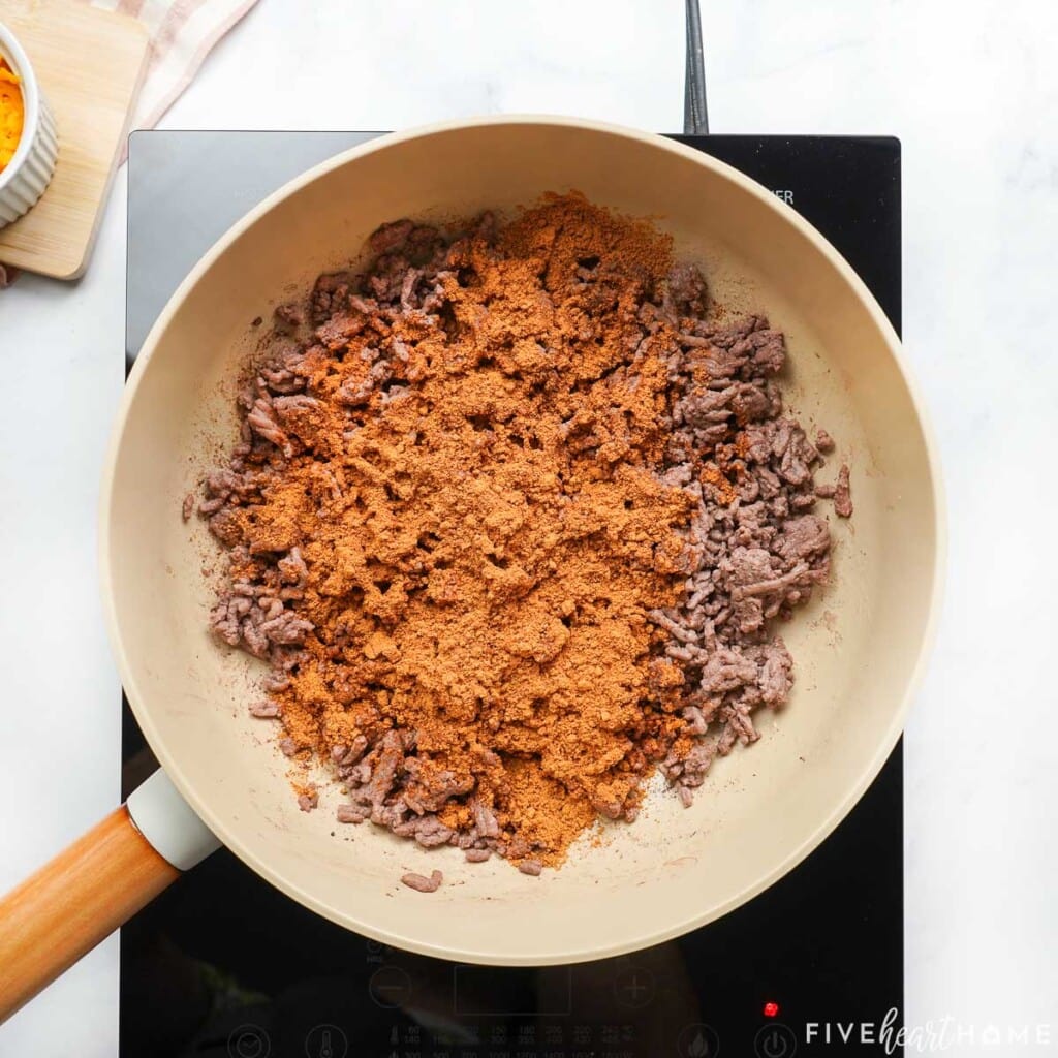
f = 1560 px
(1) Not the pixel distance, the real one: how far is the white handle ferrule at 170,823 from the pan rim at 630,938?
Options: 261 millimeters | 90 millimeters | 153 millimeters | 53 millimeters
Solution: 153 millimeters
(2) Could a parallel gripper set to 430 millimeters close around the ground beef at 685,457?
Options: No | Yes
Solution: Yes
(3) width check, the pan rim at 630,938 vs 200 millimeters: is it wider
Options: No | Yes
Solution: Yes
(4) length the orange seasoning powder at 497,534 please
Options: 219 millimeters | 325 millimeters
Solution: 219 millimeters
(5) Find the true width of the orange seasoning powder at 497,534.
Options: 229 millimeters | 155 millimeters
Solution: 155 millimeters
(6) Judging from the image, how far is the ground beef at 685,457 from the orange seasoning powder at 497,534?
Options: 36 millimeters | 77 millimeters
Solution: 77 millimeters
